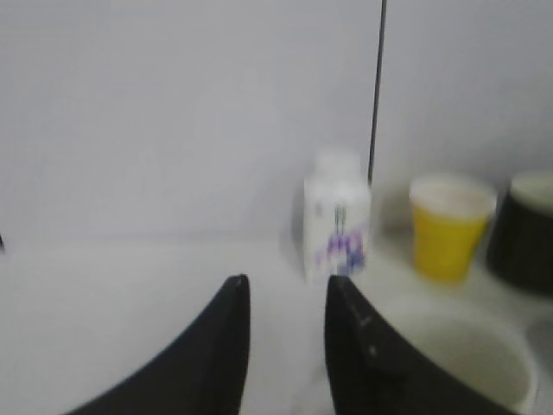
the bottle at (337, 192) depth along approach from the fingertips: 9.3 inches.
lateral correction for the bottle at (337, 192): Right.
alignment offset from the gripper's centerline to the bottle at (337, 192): Right: 1.9 inches / down: 2.2 inches.
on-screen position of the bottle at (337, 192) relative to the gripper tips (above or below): Above.
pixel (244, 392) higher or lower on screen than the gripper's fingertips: Lower.
